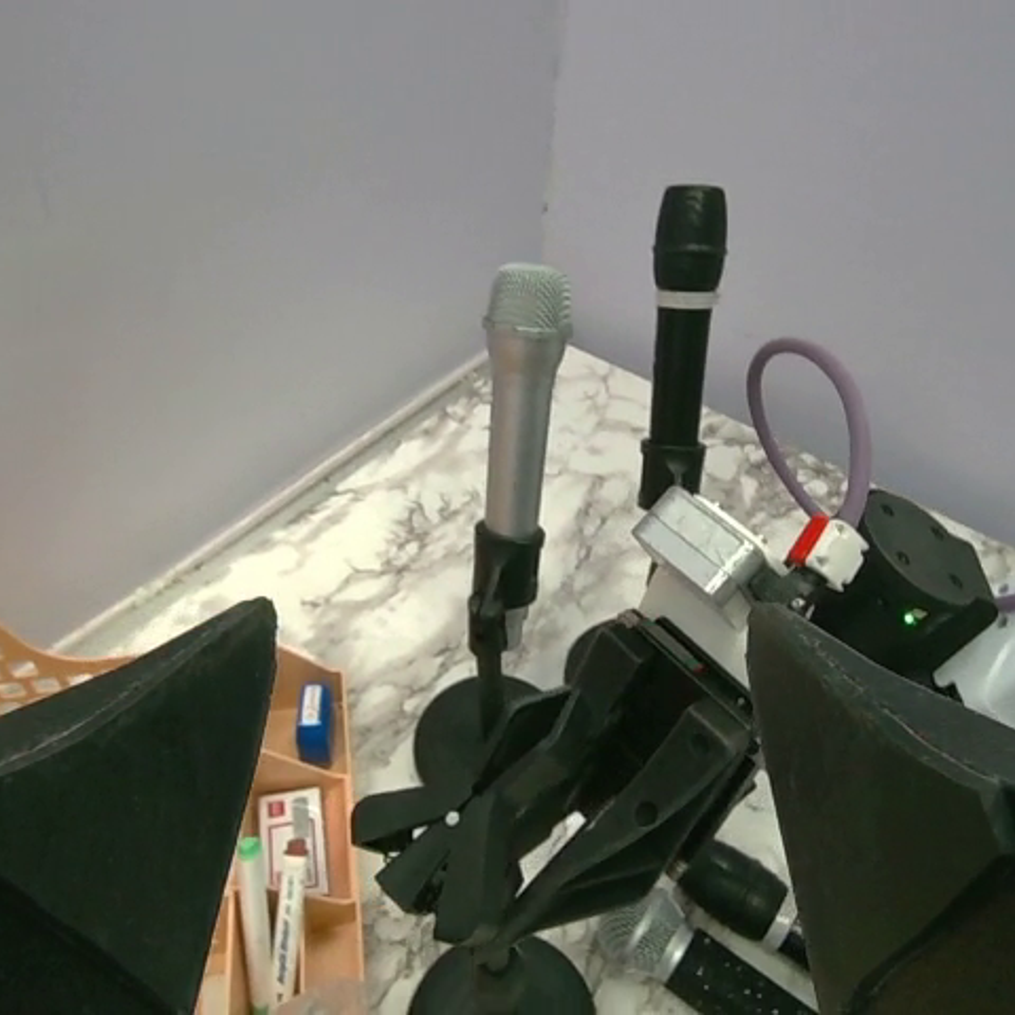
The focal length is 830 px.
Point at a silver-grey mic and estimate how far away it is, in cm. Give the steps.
Position in the image: (529, 326)
Edge pixels: (528, 265), (528, 538)
Size in pixels = 538 − 265 = 273 px
True size ≈ 15.6 cm
Depth = focal length × true size ÷ size in pixels = 830 × 15.6 ÷ 273 = 47.4 cm
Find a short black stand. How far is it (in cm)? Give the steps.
Position in the image: (533, 982)
Edge pixels: (423, 975), (580, 975)
Size in pixels = 580 − 423 = 157 px
True size ≈ 9.1 cm
Depth = focal length × true size ÷ size in pixels = 830 × 9.1 ÷ 157 = 48.1 cm
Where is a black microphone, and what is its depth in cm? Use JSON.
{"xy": [690, 233], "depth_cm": 49.0}
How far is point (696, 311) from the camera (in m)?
0.507
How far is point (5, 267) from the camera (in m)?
0.474
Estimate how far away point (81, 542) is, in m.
0.610
